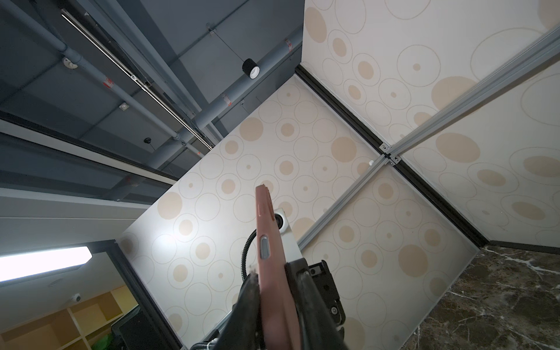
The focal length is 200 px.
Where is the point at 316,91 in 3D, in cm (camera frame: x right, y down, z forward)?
(16.0, -34.0, 86.6)

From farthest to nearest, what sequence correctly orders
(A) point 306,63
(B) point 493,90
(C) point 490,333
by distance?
1. (A) point 306,63
2. (C) point 490,333
3. (B) point 493,90

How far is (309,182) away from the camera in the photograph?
0.795 metres

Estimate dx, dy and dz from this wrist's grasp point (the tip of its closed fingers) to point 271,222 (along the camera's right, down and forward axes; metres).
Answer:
(-0.005, -0.021, 0.033)

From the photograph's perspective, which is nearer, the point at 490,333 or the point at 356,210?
the point at 490,333

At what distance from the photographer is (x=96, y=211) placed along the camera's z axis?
7.132 feet

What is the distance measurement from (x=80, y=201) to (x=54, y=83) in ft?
3.505

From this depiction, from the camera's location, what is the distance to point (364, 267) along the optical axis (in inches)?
28.30

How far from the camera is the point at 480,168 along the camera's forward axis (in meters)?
0.539

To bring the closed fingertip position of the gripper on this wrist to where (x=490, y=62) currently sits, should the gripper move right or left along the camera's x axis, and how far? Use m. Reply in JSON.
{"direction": "right", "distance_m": 0.407}

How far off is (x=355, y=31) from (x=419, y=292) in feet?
2.736

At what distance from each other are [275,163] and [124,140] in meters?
2.866

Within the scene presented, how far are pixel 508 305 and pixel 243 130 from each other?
0.940m

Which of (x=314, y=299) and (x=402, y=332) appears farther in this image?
(x=402, y=332)

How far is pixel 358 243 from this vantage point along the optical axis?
737 mm

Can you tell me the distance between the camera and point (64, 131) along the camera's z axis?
2.132 metres

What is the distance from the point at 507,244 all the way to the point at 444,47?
59.9cm

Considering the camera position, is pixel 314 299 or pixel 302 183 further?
pixel 302 183

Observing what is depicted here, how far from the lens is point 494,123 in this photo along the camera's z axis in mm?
443

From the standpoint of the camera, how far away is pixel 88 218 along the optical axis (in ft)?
7.072

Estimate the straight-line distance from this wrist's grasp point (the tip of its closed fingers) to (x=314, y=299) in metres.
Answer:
0.025

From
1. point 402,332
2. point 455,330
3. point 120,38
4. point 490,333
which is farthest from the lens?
point 120,38

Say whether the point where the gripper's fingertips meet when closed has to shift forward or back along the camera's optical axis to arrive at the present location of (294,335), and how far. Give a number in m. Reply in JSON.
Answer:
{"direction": "back", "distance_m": 0.019}

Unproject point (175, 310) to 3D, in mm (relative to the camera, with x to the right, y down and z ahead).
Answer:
(-384, 472, 717)

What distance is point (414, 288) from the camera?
2.282 ft

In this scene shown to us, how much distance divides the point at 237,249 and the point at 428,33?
31.87 inches

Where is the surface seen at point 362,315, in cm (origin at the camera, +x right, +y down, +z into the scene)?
(29.0, 46.7, 68.6)
